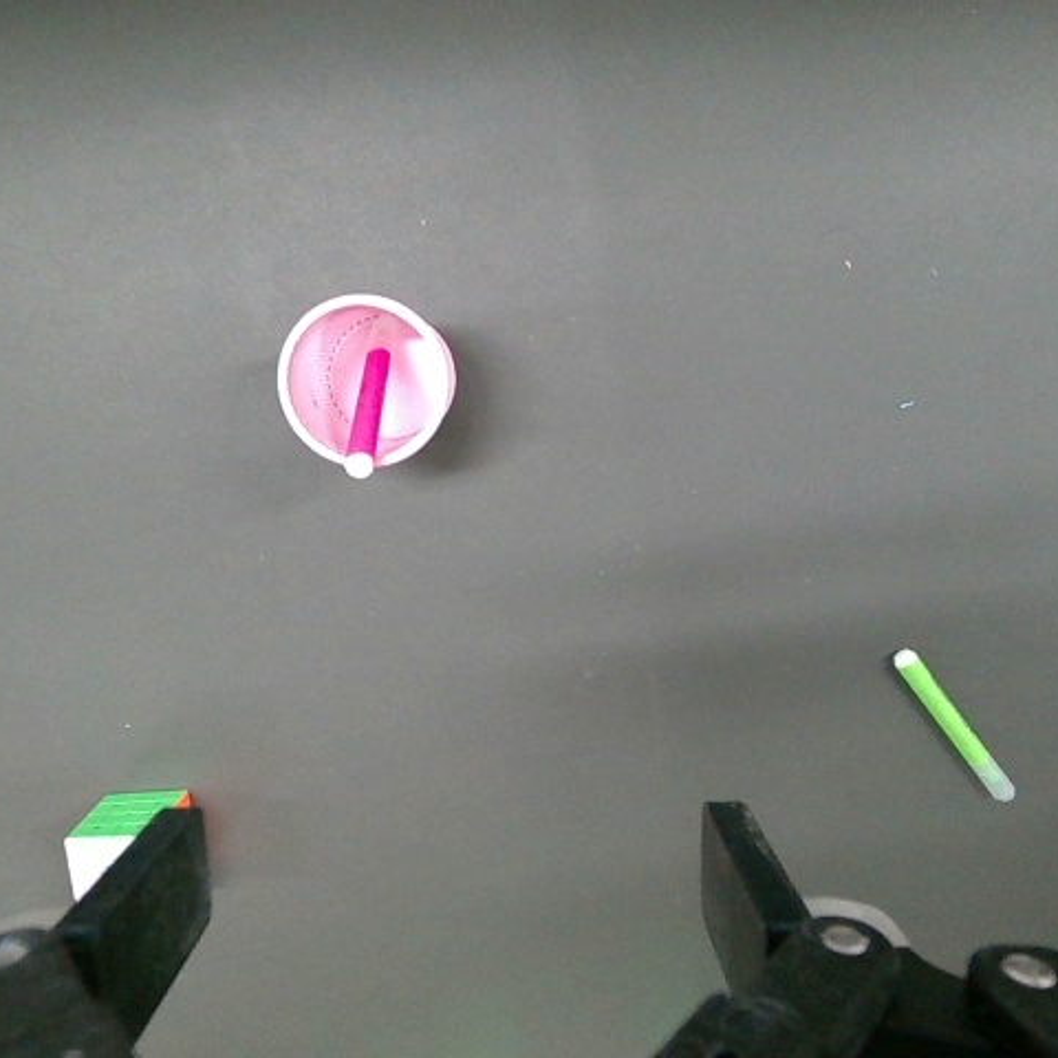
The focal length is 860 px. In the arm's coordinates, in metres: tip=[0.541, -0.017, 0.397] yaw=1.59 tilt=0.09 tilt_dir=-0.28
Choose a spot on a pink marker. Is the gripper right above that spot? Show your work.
Pink marker: at (360, 461)
Going straight down, the gripper lands at: (511, 527)
Error right in the picture ≈ -0.074 m
Error up in the picture ≈ 0.054 m
Picture right, in the arm's axes = (cos(yaw), sin(yaw)) = (cos(1.59), sin(1.59)) = (-0.019, 1.000)
Picture up, in the arm's axes = (-sin(yaw), cos(yaw)) = (-1.000, -0.019)
Move = error right * picture right + error up * picture up = -0.074 * (-0.019, 1.000) + 0.054 * (-1.000, -0.019) = (-0.053, -0.075) m
New position = tip + move = (0.541, -0.017) + (-0.053, -0.075) = (0.488, -0.092) m
Length of the move = sqrt((-0.053)^2 + (-0.075)^2) = 0.092 m
Lined up (within 0.02 m)? 0.092 >= 0.02, so no
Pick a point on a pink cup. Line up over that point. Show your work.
Pink cup: at (307, 384)
Going straight down, the gripper lands at: (511, 527)
Error right in the picture ≈ -0.114 m
Error up in the picture ≈ 0.094 m
Picture right, in the arm's axes = (cos(yaw), sin(yaw)) = (cos(1.59), sin(1.59)) = (-0.019, 1.000)
Picture up, in the arm's axes = (-sin(yaw), cos(yaw)) = (-1.000, -0.019)
Move = error right * picture right + error up * picture up = -0.114 * (-0.019, 1.000) + 0.094 * (-1.000, -0.019) = (-0.092, -0.116) m
New position = tip + move = (0.541, -0.017) + (-0.092, -0.116) = (0.449, -0.133) m
Length of the move = sqrt((-0.092)^2 + (-0.116)^2) = 0.148 m
Lined up to begin with (within 0.02 m)? 0.148 >= 0.02, so no
